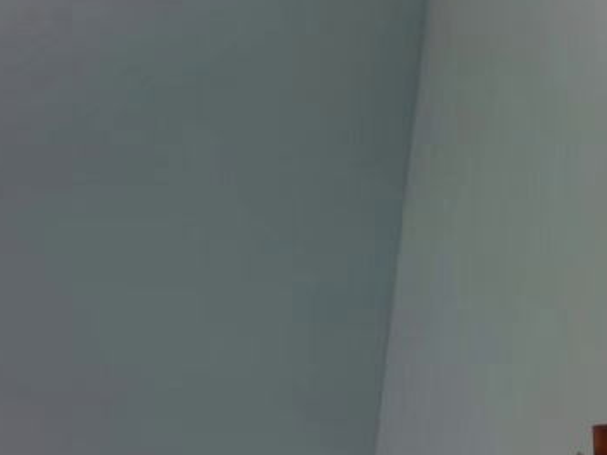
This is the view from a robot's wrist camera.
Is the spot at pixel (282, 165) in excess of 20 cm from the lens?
Yes.
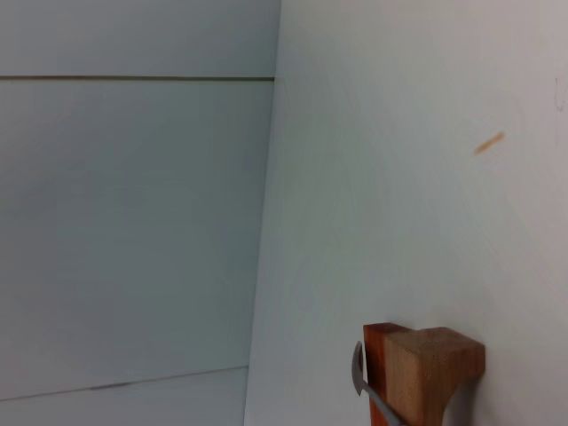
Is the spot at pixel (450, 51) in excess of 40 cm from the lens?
No.
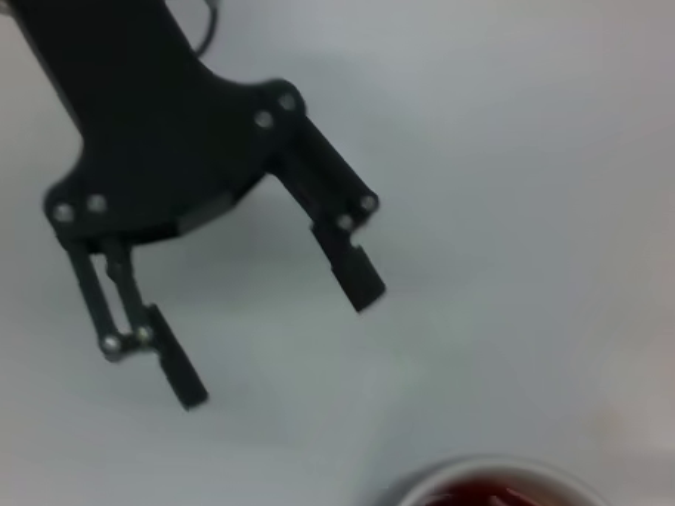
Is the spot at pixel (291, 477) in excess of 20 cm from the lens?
Yes.
